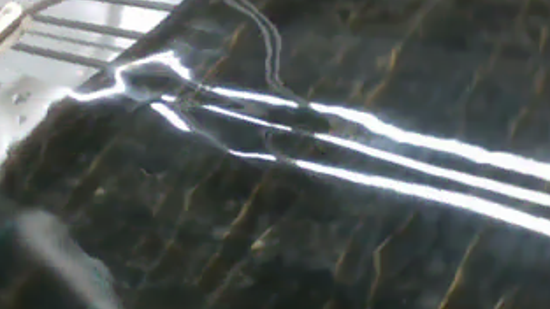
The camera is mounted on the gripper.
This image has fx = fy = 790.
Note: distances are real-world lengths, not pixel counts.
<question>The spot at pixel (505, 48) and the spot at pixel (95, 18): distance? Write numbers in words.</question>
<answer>Three hundred thirty-seven millimetres</answer>
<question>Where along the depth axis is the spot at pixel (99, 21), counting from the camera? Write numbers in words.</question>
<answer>Six hundred twenty-three millimetres</answer>
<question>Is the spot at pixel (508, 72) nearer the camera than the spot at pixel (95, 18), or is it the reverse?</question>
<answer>The spot at pixel (508, 72)</answer>
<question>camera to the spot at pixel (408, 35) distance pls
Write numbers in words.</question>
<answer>Four hundred fifty-eight millimetres</answer>
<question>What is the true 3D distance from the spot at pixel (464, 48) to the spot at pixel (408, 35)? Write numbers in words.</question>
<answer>Thirty-eight millimetres</answer>
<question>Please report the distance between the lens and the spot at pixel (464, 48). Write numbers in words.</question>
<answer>Four hundred thirty-three millimetres</answer>
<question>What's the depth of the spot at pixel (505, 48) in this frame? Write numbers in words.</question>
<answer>Four hundred twenty millimetres</answer>
